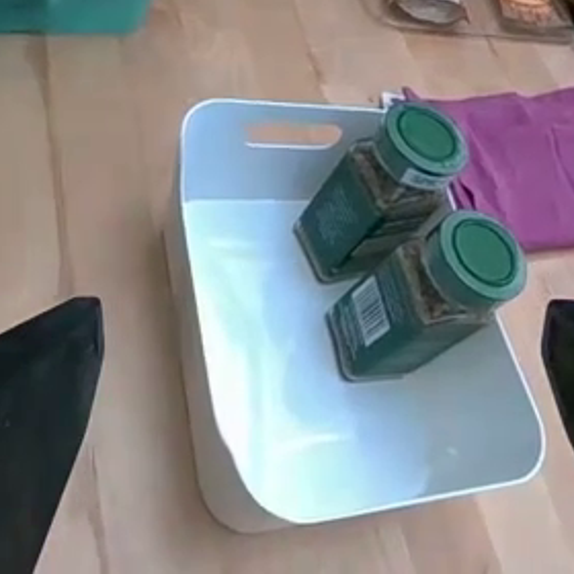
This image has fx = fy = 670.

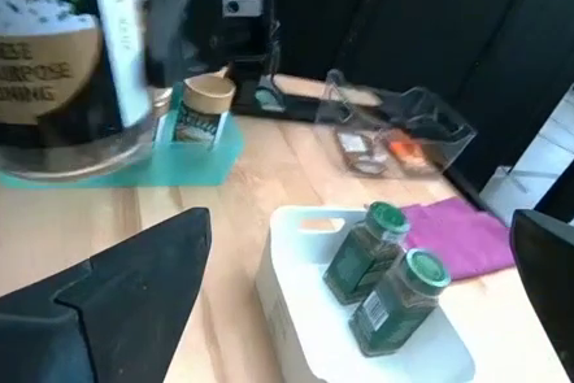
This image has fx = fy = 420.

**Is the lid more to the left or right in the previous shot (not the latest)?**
Right

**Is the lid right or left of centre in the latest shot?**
Right

